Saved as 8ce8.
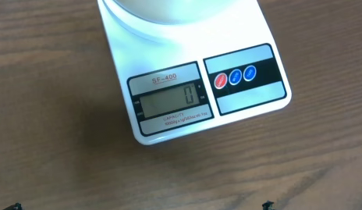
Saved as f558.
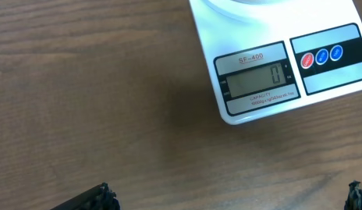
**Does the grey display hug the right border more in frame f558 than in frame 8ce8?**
yes

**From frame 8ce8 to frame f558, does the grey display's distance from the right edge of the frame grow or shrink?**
shrink

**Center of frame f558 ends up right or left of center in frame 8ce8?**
left

